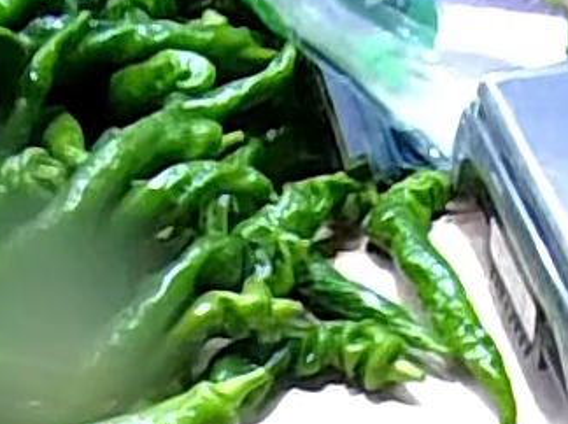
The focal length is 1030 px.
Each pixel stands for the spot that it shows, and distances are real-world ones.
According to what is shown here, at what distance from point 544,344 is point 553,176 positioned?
0.307 feet

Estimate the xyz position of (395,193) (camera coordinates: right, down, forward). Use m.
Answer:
(0.077, -0.012, 0.738)

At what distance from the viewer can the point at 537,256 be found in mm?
571

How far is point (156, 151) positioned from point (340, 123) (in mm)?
201

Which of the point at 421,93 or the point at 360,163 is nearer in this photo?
the point at 360,163

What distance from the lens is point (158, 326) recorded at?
0.561 metres

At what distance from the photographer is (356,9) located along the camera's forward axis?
799 millimetres

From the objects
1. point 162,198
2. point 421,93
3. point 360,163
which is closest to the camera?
point 162,198

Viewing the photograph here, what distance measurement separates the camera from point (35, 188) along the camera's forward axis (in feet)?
1.885

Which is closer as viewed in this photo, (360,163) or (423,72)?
(360,163)

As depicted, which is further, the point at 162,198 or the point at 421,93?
the point at 421,93

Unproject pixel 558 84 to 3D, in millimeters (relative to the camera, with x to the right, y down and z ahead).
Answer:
(169, -78, 667)

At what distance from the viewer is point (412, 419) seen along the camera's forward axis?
60.5 centimetres

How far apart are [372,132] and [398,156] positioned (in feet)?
0.108

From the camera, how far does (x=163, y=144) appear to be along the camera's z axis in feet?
1.984

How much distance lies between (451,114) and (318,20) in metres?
0.126

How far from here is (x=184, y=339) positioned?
1.878 feet

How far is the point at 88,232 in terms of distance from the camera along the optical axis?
56.0 centimetres

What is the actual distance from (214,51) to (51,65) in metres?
0.120

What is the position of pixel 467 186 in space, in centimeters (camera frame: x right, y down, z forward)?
(12.7, -1.7, 74.1)

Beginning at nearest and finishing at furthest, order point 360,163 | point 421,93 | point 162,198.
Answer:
point 162,198 < point 360,163 < point 421,93

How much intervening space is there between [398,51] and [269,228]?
0.861ft

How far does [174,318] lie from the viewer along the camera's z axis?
0.566 meters
